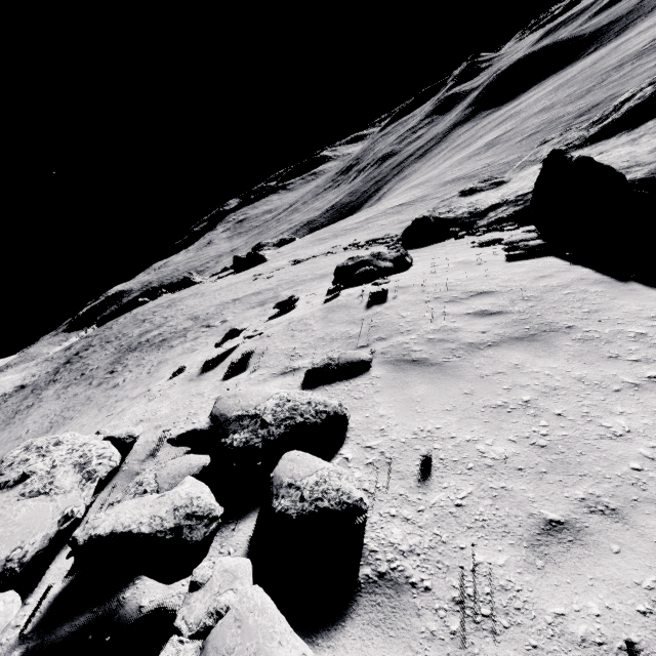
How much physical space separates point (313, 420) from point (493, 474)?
1.95m

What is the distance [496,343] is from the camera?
499 cm

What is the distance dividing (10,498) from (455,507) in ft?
14.8

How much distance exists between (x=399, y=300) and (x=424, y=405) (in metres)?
4.03

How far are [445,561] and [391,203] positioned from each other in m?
62.9

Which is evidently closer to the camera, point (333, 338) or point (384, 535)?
point (384, 535)

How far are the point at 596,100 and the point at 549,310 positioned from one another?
66.2 m

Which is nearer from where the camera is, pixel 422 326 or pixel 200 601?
pixel 200 601

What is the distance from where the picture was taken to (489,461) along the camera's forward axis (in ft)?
10.3

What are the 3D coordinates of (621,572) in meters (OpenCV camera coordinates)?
(1.92, 1.60, 2.14)

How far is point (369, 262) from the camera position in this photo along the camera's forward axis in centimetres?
1173

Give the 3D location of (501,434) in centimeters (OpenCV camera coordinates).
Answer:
(181, 110, 341)

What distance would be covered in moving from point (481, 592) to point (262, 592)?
4.89ft

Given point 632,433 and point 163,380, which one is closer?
point 632,433

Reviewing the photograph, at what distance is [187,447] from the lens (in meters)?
4.68

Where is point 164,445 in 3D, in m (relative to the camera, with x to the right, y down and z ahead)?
(-2.43, 1.75, 4.88)

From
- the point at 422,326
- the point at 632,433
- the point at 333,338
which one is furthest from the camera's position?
the point at 333,338

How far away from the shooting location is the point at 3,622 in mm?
2371

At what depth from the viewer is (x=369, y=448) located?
372 cm

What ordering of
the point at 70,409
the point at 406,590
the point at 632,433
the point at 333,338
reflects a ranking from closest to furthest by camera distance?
1. the point at 406,590
2. the point at 632,433
3. the point at 333,338
4. the point at 70,409

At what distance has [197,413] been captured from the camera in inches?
222

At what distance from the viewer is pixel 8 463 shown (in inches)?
165

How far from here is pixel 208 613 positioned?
2.14 metres
